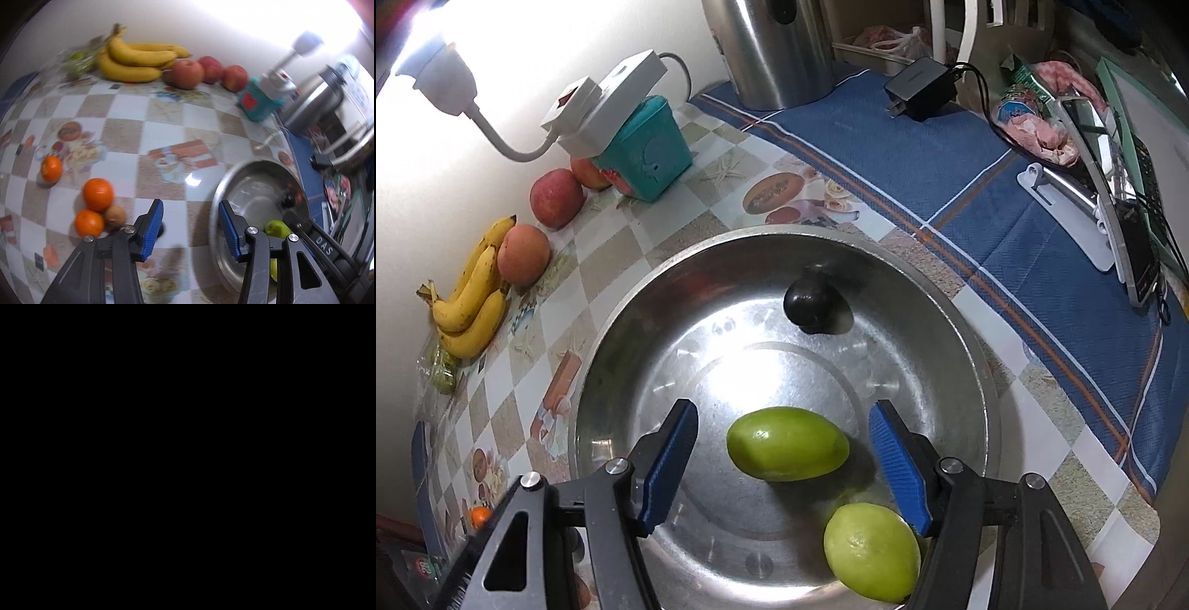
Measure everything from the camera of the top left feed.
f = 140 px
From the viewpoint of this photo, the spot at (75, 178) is 14.9 centimeters away.
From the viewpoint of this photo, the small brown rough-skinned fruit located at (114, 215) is 13.1 centimeters away.
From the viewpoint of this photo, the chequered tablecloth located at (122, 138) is 19.4 centimeters away.
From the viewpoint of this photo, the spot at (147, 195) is 17.3 centimeters away.
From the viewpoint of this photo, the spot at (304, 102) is 29.2 centimeters away.
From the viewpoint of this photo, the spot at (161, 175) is 18.9 centimeters away.
